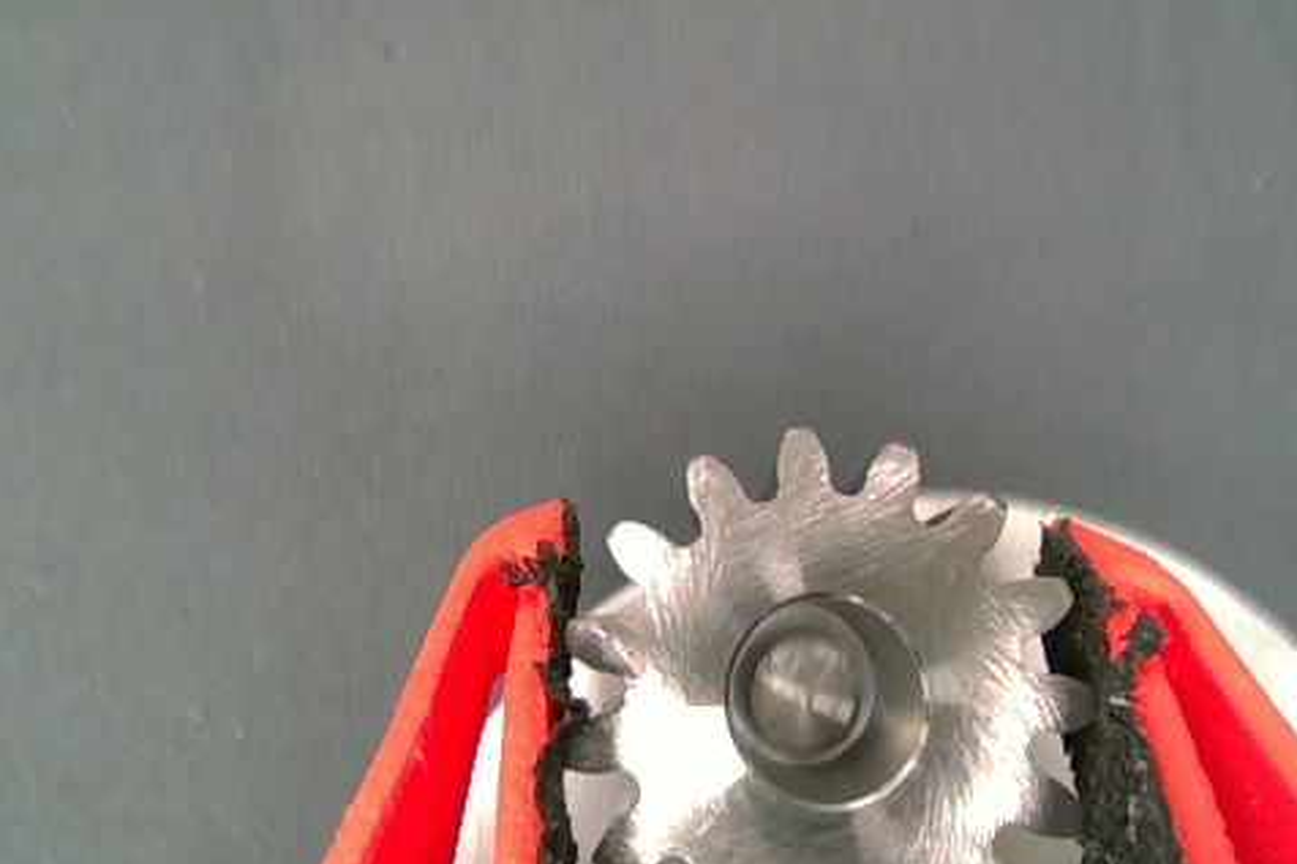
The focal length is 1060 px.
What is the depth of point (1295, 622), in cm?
14.1
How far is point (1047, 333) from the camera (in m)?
0.15
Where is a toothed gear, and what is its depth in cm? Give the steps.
Position in the image: (783, 840)
Opposite edges: (625, 682), (1072, 682)
Apparent span = 1072 - 625 = 447 px
Physical span: about 3.4 cm
Distance = focal length * physical span / apparent span = 1060 * 3.4 / 447 = 8.1 cm
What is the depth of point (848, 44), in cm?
15.1
